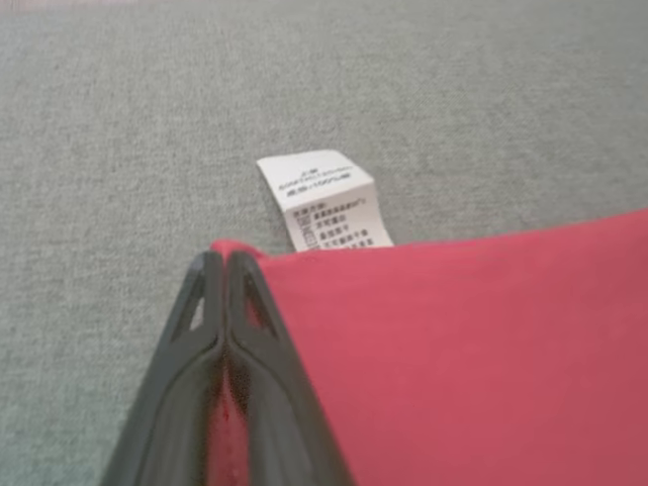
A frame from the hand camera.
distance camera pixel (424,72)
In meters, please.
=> 0.195 meters
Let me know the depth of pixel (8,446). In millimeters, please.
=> 94 millimeters
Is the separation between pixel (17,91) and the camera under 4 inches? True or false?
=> False
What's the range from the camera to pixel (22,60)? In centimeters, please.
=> 18.0 centimeters
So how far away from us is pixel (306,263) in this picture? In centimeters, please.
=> 13.0 centimeters
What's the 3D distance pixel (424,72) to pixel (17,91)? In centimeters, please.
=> 15.8 centimeters
